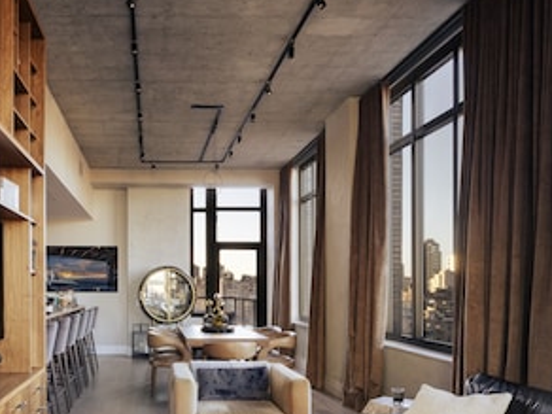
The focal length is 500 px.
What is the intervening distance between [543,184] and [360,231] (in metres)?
2.46

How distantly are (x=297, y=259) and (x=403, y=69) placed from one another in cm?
430

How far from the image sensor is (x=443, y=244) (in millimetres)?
4989

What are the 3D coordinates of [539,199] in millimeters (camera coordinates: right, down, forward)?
(1484, -3, 3509)

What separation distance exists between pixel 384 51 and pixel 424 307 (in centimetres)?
239

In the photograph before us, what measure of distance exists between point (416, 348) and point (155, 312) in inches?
213

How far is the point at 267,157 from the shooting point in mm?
8798

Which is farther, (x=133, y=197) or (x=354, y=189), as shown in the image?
(x=133, y=197)

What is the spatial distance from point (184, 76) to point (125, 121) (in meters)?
1.51

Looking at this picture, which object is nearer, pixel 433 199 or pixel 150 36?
pixel 150 36

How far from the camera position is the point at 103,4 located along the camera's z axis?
3.84 metres

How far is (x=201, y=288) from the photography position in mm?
9656

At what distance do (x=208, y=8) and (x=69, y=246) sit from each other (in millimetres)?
6325

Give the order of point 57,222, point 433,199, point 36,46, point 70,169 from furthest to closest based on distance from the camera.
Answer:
point 57,222
point 70,169
point 433,199
point 36,46

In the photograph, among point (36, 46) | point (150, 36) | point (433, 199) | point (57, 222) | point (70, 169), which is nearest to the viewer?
point (36, 46)

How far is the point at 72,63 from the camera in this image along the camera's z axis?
467 cm

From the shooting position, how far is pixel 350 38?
4876 millimetres

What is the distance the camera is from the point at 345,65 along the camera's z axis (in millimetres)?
5417

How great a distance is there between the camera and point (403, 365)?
496cm

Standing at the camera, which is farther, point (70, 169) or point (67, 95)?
point (70, 169)

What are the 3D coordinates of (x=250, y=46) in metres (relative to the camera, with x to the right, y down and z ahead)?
(-0.29, -1.41, 4.80)

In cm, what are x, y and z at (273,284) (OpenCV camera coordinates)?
(-11, 147, 957)

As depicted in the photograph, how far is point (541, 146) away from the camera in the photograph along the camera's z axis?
11.7 feet
